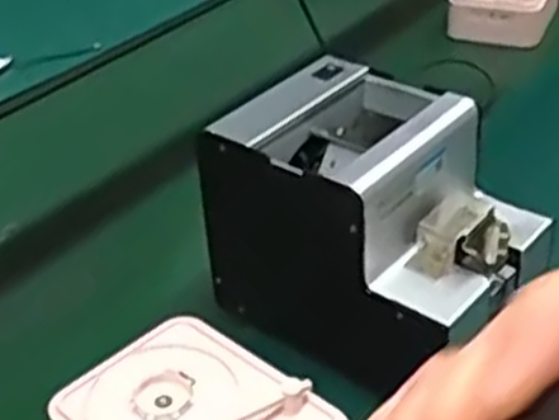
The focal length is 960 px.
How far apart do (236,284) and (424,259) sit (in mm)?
132

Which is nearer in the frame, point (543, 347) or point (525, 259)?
point (543, 347)

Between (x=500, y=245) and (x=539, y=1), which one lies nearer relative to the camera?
(x=500, y=245)

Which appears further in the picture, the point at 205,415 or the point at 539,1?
the point at 539,1

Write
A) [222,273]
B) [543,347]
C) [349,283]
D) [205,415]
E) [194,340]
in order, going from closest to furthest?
[543,347] → [205,415] → [194,340] → [349,283] → [222,273]

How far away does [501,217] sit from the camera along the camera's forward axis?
57.5 centimetres

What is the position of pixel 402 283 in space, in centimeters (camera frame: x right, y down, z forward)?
(7.0, 4.2, 54.4)

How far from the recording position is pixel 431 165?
1.850 ft

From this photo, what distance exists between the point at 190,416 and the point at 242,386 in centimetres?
3.0

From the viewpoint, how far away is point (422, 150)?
21.76 inches

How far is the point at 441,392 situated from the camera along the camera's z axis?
0.614 feet

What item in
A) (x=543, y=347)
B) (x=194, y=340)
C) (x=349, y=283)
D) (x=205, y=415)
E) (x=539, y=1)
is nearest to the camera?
(x=543, y=347)

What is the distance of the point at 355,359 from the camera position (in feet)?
1.90

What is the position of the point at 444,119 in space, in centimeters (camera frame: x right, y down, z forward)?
(9.7, -5.3, 56.5)

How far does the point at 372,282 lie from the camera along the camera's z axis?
54.3 centimetres

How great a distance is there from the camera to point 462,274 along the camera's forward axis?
54.9cm

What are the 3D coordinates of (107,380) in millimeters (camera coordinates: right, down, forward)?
(-85, 84, 474)

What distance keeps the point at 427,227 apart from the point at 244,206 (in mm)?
111

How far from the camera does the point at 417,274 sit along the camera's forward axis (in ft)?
1.80

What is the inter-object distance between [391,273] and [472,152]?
3.98 inches

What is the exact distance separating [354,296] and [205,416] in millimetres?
136

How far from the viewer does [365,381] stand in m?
0.58

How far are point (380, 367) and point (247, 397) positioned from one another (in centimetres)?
12.8
